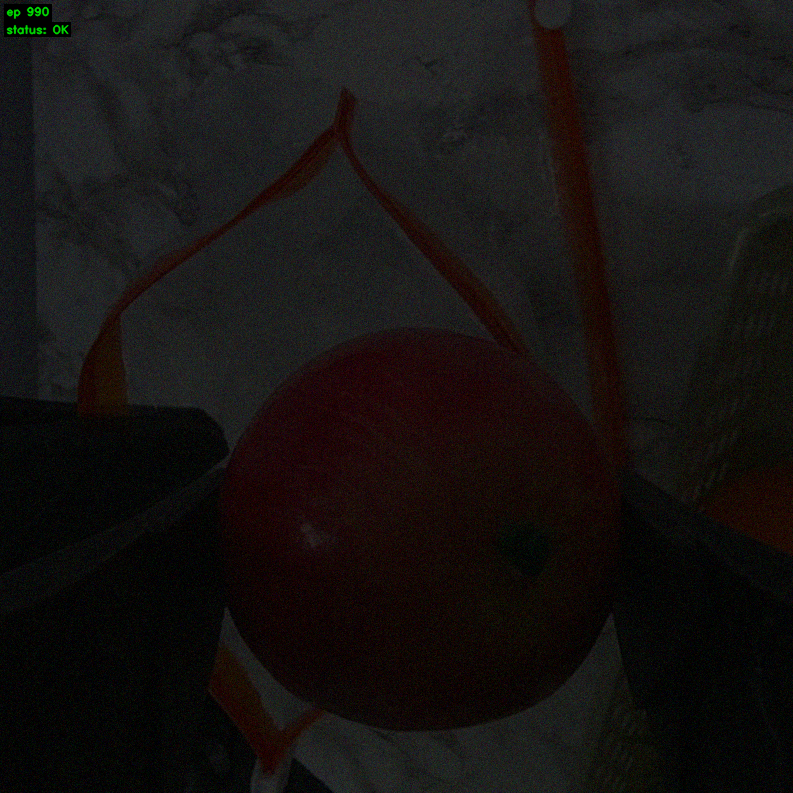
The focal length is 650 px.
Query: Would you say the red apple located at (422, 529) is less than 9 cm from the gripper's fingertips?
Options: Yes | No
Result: Yes
